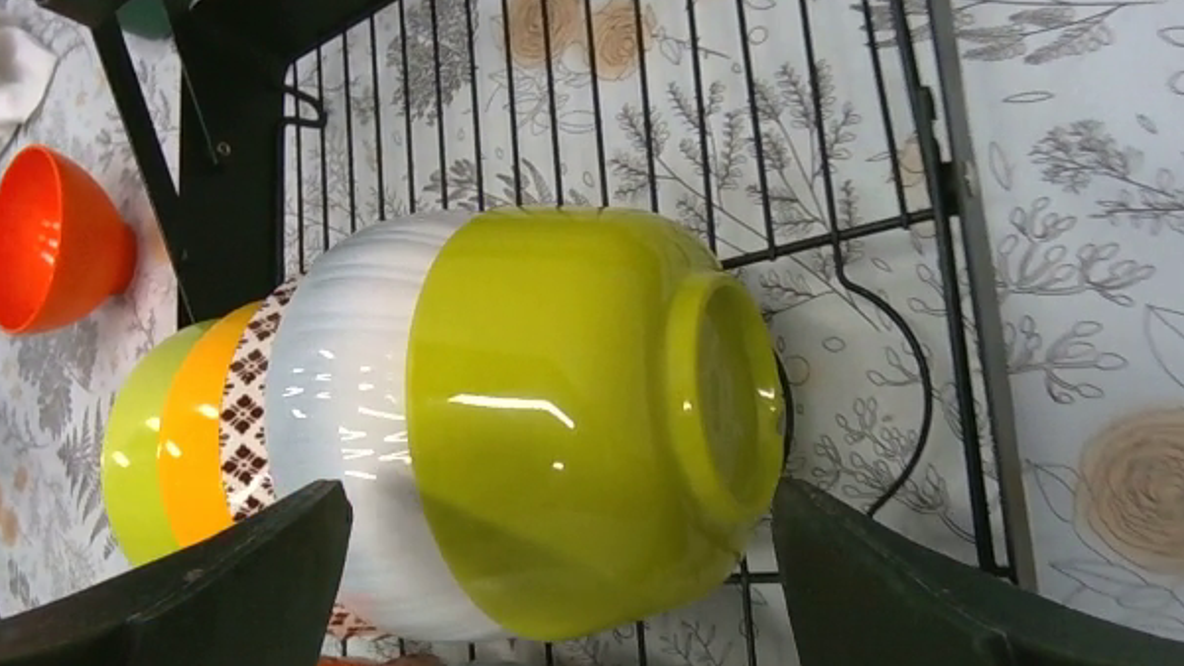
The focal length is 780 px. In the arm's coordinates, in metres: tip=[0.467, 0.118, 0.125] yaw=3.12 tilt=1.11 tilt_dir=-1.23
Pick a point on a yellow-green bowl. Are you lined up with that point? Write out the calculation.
Yellow-green bowl: pixel (597, 452)
Going straight down, the gripper lands at: (563, 496)
Error right in the image ≈ 0.007 m
Error up in the image ≈ 0.009 m
Image right, in the arm's axes = (cos(yaw), sin(yaw)) = (cos(3.12), sin(3.12)) = (-1.000, 0.022)
Image up, in the arm's axes = (-sin(yaw), cos(yaw)) = (-0.022, -1.000)
Move = error right · image right + error up · image up = 0.007 · (-1.000, 0.022) + 0.009 · (-0.022, -1.000) = (-0.007, -0.009) m
Goal = tip + move = (0.467, 0.118) + (-0.007, -0.009) = (0.460, 0.109) m
Distance to move = √((-0.007)² + (-0.009)²) = 0.011 m
Lined up (within 0.02 m)? 0.011 < 0.02, so yes
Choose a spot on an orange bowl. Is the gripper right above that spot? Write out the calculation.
Orange bowl: pixel (60, 255)
Going straight down, the gripper lands at: (563, 496)
Error right in the image ≈ -0.376 m
Error up in the image ≈ 0.127 m
Image right, in the arm's axes = (cos(yaw), sin(yaw)) = (cos(3.12), sin(3.12)) = (-1.000, 0.022)
Image up, in the arm's axes = (-sin(yaw), cos(yaw)) = (-0.022, -1.000)
Move = error right · image right + error up · image up = -0.376 · (-1.000, 0.022) + 0.127 · (-0.022, -1.000) = (0.373, -0.135) m
Goal = tip + move = (0.467, 0.118) + (0.373, -0.135) = (0.840, -0.017) m
Distance to move = √(0.373² + (-0.135)²) = 0.397 m
Lined up (within 0.02 m)? 0.397 ≥ 0.02, so no
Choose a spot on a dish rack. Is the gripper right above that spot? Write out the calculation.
Dish rack: pixel (379, 73)
Going straight down, the gripper lands at: (563, 496)
Error right in the image ≈ -0.178 m
Error up in the image ≈ 0.192 m
Image right, in the arm's axes = (cos(yaw), sin(yaw)) = (cos(3.12), sin(3.12)) = (-1.000, 0.022)
Image up, in the arm's axes = (-sin(yaw), cos(yaw)) = (-0.022, -1.000)
Move = error right · image right + error up · image up = -0.178 · (-1.000, 0.022) + 0.192 · (-0.022, -1.000) = (0.174, -0.196) m
Goal = tip + move = (0.467, 0.118) + (0.174, -0.196) = (0.641, -0.078) m
Distance to move = √(0.174² + (-0.196)²) = 0.262 m
Lined up (within 0.02 m)? 0.262 ≥ 0.02, so no
